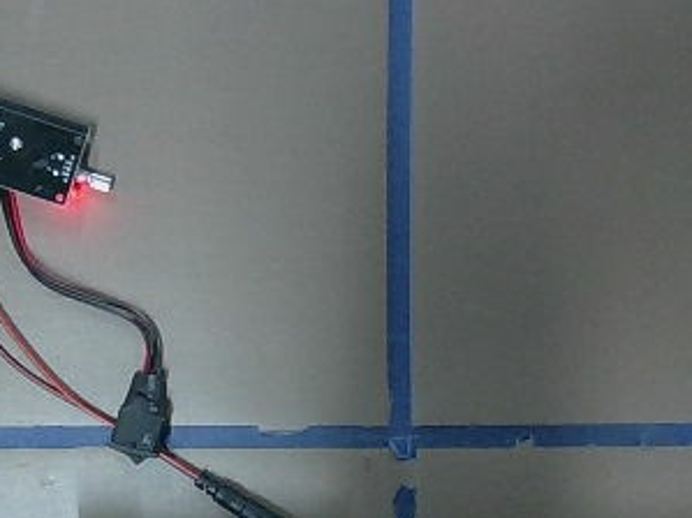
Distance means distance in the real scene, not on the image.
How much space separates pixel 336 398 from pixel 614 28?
0.197 m

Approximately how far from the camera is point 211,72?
0.470m

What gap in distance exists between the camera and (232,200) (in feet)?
1.538

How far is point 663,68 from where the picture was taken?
0.483 m

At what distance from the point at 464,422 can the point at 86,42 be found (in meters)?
0.233

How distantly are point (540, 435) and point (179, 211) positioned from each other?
186 mm

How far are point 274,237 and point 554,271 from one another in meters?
0.122

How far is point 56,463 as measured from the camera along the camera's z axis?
0.459 m

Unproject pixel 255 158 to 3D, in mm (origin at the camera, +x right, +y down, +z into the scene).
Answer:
(-39, -44, 470)

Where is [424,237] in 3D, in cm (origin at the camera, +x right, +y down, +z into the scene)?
(3.3, -0.9, 47.4)

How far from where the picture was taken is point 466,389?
473 millimetres

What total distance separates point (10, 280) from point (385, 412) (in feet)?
0.575

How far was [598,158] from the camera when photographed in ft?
1.575

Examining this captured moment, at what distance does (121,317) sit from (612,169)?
22.1cm

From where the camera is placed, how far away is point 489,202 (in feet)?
1.563

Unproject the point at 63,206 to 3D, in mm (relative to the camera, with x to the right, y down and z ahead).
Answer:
(-123, -23, 463)

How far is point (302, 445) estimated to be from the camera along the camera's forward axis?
0.467m

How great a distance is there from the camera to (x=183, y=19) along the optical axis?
470mm
